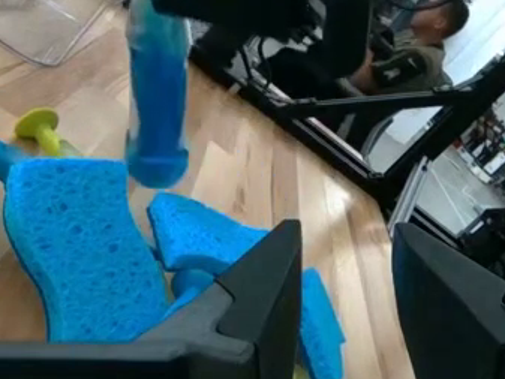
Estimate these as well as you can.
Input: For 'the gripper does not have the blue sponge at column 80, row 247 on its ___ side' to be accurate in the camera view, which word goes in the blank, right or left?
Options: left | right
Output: right
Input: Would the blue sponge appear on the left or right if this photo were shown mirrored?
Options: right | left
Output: right
